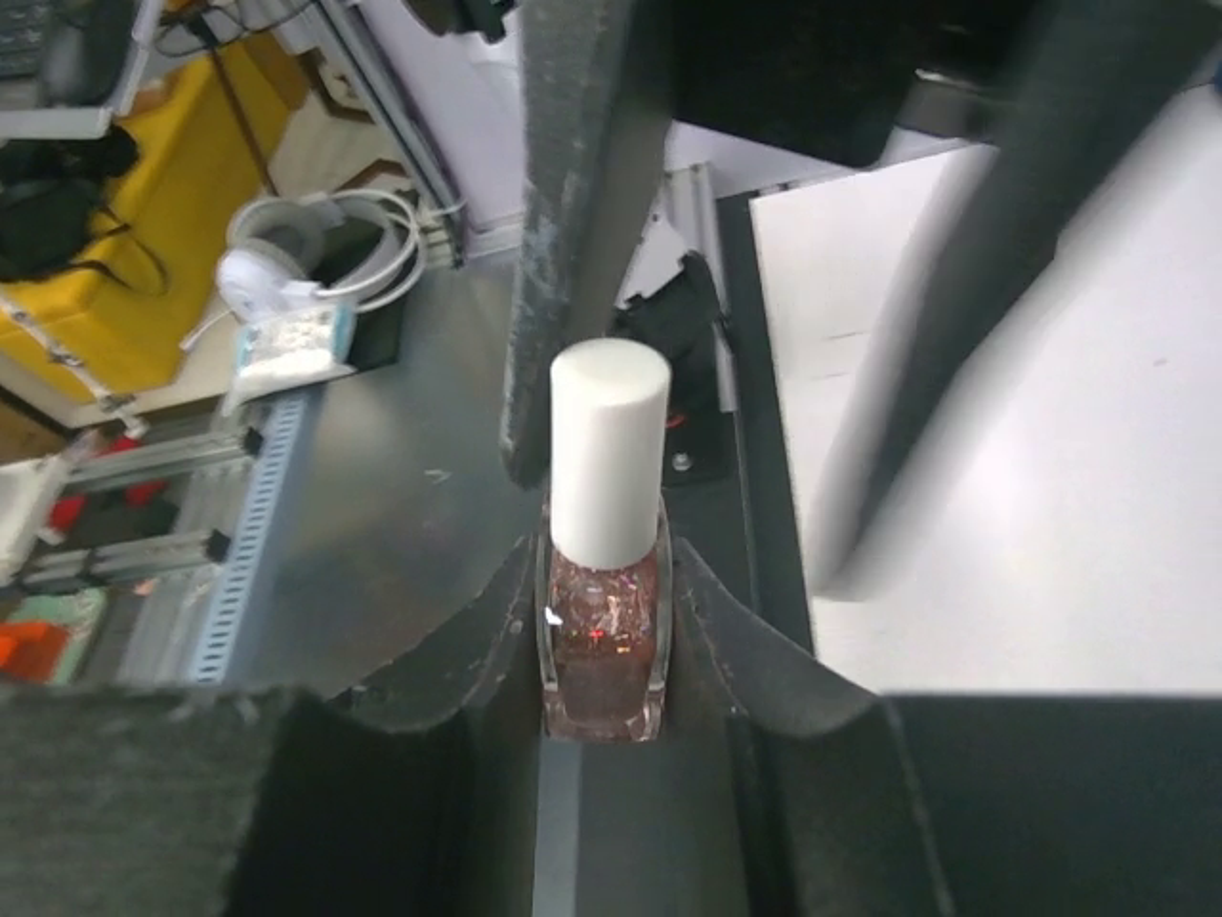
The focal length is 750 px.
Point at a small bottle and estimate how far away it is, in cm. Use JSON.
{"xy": [604, 543], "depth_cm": 10.4}
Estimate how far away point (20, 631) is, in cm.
188.2
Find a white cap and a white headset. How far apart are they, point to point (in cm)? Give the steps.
White cap: pixel (608, 383), depth ≈ 9.2 cm
White headset: pixel (277, 237), depth ≈ 84.8 cm
Offset in the image plane ≈ 46.0 cm
Depth offset = 84.8 - 9.2 = 75.6 cm
Straight-line distance = √(offset in the image plane² + depth offset²) = √(46.0² + 75.6²) = 88.5 cm
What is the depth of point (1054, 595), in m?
0.473
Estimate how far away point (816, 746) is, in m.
0.043
